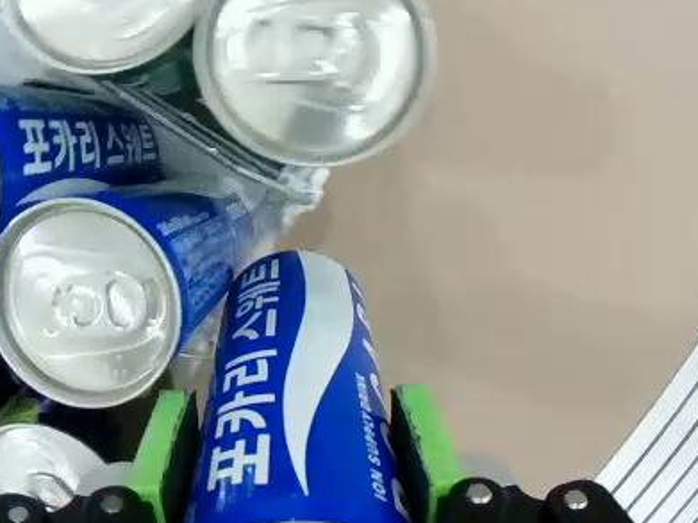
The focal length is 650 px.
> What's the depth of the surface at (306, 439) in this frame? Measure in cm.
12.1 centimetres
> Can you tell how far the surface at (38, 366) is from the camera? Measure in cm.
14.2 centimetres
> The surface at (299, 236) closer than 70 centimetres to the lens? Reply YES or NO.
YES
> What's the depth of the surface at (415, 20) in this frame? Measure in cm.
13.8 centimetres
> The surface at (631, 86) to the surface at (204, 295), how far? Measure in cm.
23.3 centimetres
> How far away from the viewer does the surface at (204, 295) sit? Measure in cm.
16.3 centimetres
